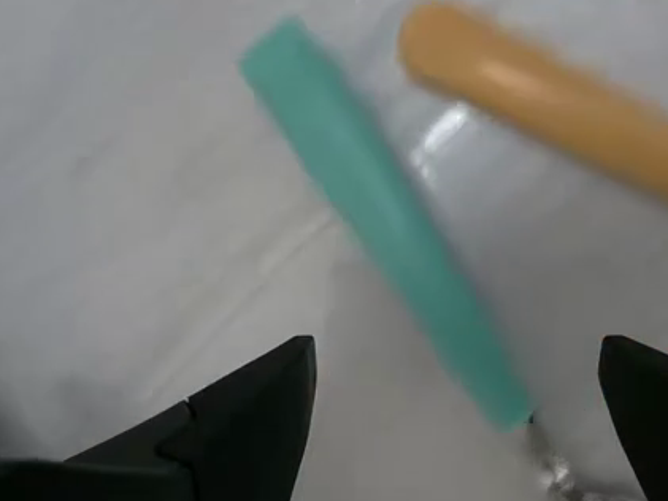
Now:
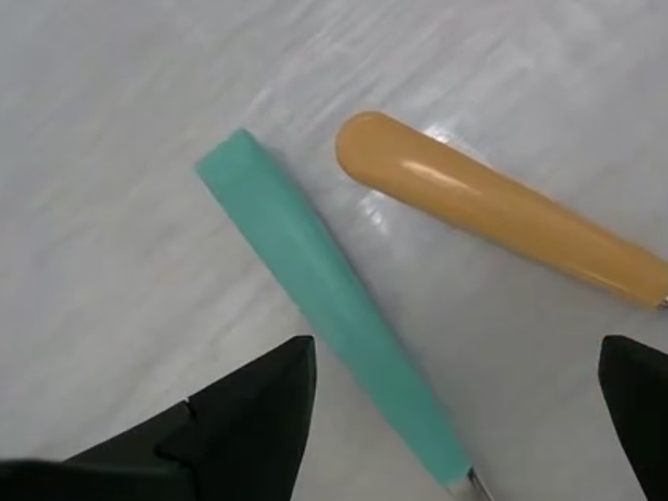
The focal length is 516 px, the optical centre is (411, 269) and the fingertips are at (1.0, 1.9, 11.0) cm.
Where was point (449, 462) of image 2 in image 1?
[508, 407]
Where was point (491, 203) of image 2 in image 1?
[577, 117]
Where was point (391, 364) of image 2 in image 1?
[451, 297]
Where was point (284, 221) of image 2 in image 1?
[340, 128]
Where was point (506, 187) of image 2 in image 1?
[598, 98]
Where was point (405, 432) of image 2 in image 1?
[463, 369]
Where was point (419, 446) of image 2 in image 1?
[478, 385]
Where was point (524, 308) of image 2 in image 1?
[612, 236]
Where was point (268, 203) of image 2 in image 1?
[321, 109]
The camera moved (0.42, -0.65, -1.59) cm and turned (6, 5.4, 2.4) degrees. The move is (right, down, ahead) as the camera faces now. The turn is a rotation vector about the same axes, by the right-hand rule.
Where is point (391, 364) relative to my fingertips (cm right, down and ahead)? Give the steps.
Match in image 1: (451, 297)
Lens distortion: small
With the camera's turn undone = (451, 297) rotated by (-6, -5.4, -2.4) degrees = (405, 351)
Shift in x = 405 - 391 = 14 px
Pixels from centre = 405 - 411 = -6 px
Depth = (focal length · move right - pixels from centre · move ahead) / shift = (516 · 0.42 - (-6) · (-1.59)) / 14 = (216.72 - 9.54) / 14 = 207.18 / 14 = 14.8 cm
Right of the camera = (x - centre x) · depth / focal length = (391 - 411) · 14.8 / 516 = -0.6 cm
Down from the camera = (y - centre y) · depth / focal length = (364 - 269) · 14.8 / 516 = 2.7 cm
From the fingertips = (right, down, depth) - fingertips = (-0.6, 2.7, 14.8) - (1.0, 1.9, 11.0) = (-1.6, 0.8, 3.8) cm
Between the fingers? no
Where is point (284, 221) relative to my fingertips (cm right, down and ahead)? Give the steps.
Match in image 1: (340, 128)
Lens distortion: small
With the camera's turn undone = (340, 128) rotated by (-6, -5.4, -2.4) degrees = (287, 187)
Shift in y = 187 - 221 = -34 px
Pixels from centre = 187 - 269 = -82 px
Depth = (focal length · move down - pixels from centre · move ahead) / shift = (516 · (-0.65) - (-82) · (-1.59)) / (-34) = (-335.4 - 130.38) / (-34) = -465.78 / (-34) = 13.7 cm
Right of the camera = (x - centre x) · depth / focal length = (284 - 411) · 13.7 / 516 = -3.4 cm
Down from the camera = (y - centre y) · depth / focal length = (221 - 269) · 13.7 / 516 = -1.3 cm
From the fingertips = (right, down, depth) - fingertips = (-3.4, -1.3, 13.7) - (1.0, 1.9, 11.0) = (-4.4, -3.2, 2.7) cm
Between the fingers? no
